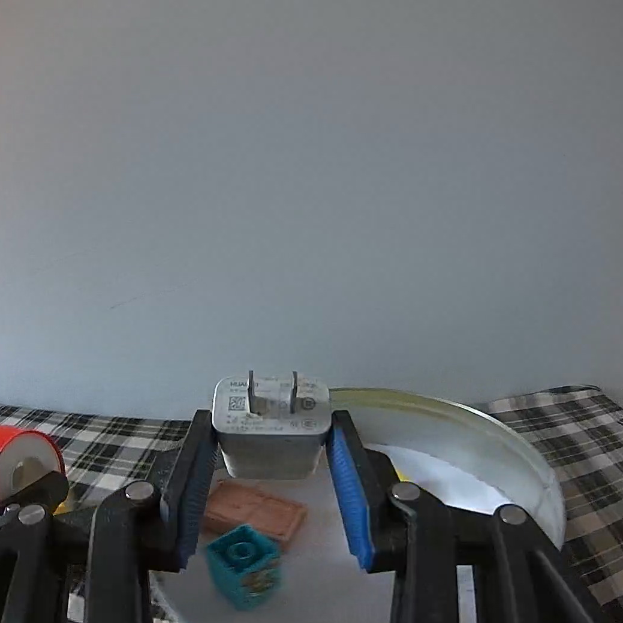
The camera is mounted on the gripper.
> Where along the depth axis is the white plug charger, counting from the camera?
10.6 cm
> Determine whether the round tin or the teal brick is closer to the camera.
the teal brick
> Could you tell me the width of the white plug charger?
3.6 cm
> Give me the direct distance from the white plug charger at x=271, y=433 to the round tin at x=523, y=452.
22.2 cm
